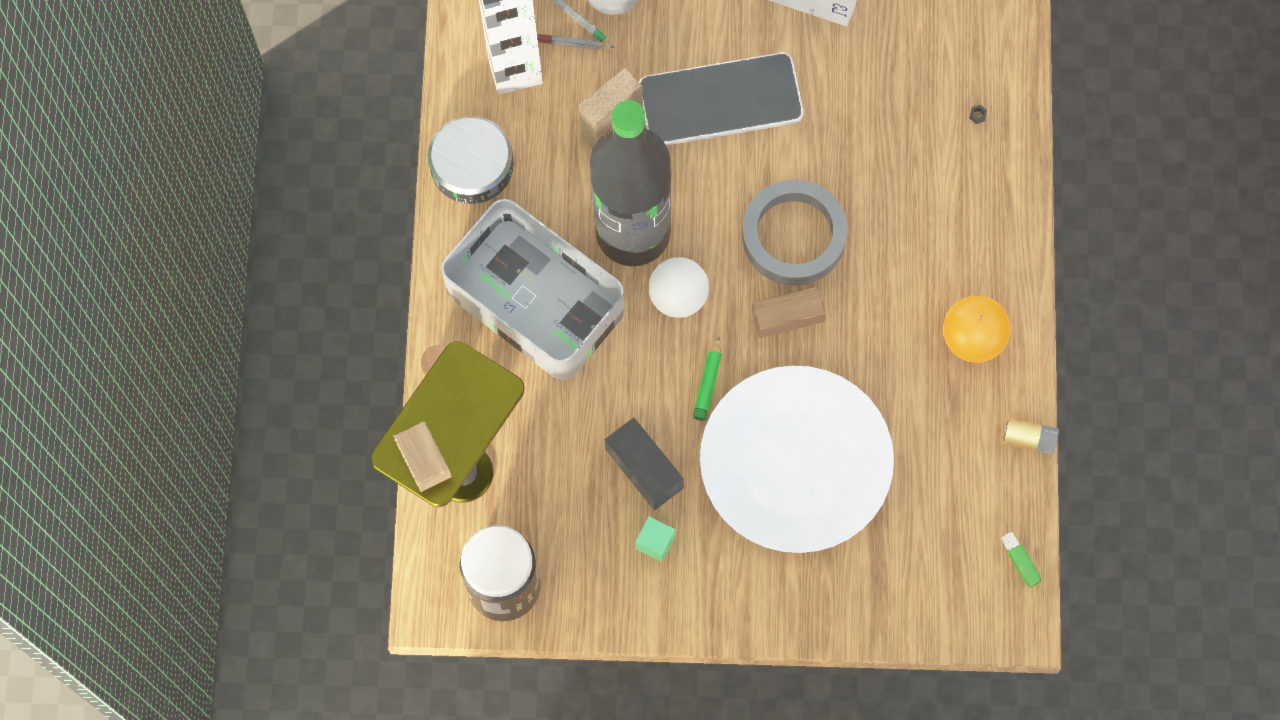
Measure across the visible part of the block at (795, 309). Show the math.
True size ≈ 6.9 cm
Edges: (754, 320), (822, 303)
Apparent size = √((822 - 754)² + (320 - 303)²) = 70 px
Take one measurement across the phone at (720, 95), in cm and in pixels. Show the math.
True size ≈ 7.6 cm
Edges: (715, 64), (727, 134)
Apparent size = √((727 - 715)² + (134 - 64)²) = 71 px
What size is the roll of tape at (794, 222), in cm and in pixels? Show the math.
True size ≈ 11.0 cm
Edges: (789, 284), (799, 180)
Apparent size = √((799 - 789)² + (284 - 180)²) = 104 px
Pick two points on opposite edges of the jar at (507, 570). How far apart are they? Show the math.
True size ≈ 6.8 cm
Edges: (465, 584), (535, 561)
Apparent size = √((535 - 465)² + (584 - 561)²) = 74 px
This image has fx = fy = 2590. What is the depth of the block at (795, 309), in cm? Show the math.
Depth = focal length · true size / apparent size = 2590 · 6.9 / 70 = 255.3 cm
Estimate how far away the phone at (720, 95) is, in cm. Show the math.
Depth = focal length · true size / apparent size = 2590 · 7.6 / 71 = 277.2 cm
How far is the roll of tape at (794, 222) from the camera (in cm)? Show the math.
Depth = focal length · true size / apparent size = 2590 · 11.0 / 104 = 273.9 cm
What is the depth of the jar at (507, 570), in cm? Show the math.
Depth = focal length · true size / apparent size = 2590 · 6.8 / 74 = 238.0 cm
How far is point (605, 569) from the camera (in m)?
2.51
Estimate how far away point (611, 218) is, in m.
2.49
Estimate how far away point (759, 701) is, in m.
3.40
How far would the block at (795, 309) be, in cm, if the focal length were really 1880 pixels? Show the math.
Depth = focal length · true size / apparent size = 1880 · 6.9 / 70 = 185.3 cm
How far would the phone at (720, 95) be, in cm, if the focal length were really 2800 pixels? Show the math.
Depth = focal length · true size / apparent size = 2800 · 7.6 / 71 = 299.7 cm
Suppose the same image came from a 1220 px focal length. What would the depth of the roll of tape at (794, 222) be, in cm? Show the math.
Depth = focal length · true size / apparent size = 1220 · 11.0 / 104 = 129.0 cm
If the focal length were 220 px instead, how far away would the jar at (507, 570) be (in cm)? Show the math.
Depth = focal length · true size / apparent size = 220 · 6.8 / 74 = 20.2 cm
